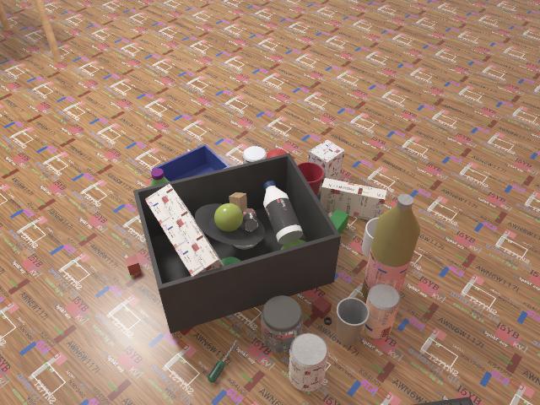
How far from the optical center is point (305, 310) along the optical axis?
3.806 feet

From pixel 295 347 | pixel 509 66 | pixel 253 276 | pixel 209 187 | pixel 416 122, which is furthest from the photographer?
pixel 509 66

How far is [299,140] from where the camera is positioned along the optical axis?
160.0 cm

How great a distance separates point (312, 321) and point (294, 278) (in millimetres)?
107

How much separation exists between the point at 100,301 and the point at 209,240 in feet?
0.99

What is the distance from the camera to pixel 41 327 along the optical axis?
1.13 meters

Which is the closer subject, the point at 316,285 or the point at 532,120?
the point at 316,285

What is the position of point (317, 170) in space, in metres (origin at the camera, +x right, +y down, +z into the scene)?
(0.131, -0.089, 1.384)

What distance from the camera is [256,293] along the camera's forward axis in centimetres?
112.9

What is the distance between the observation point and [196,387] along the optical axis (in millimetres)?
1030

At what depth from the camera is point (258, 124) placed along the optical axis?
1660mm

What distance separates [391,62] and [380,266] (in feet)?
3.68

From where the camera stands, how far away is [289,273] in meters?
1.12

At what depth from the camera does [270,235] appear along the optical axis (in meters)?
1.31

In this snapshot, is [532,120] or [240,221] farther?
[532,120]

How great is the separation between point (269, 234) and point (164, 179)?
30.3 cm

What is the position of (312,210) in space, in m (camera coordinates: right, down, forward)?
(0.102, 0.019, 1.202)
